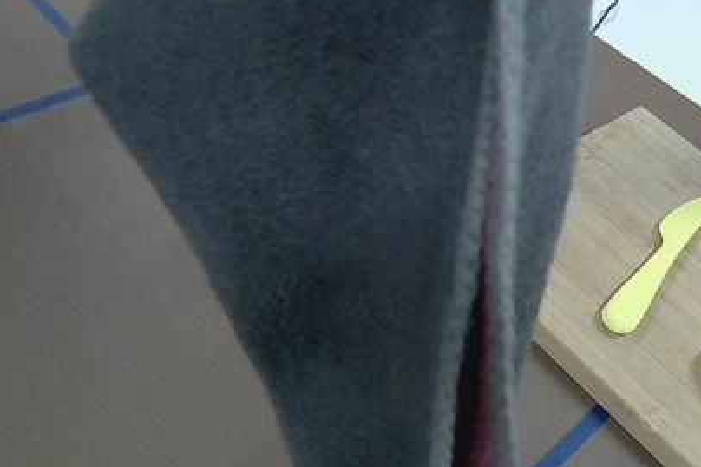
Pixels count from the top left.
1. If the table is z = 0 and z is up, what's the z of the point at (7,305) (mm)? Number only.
0
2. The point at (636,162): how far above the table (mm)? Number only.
15
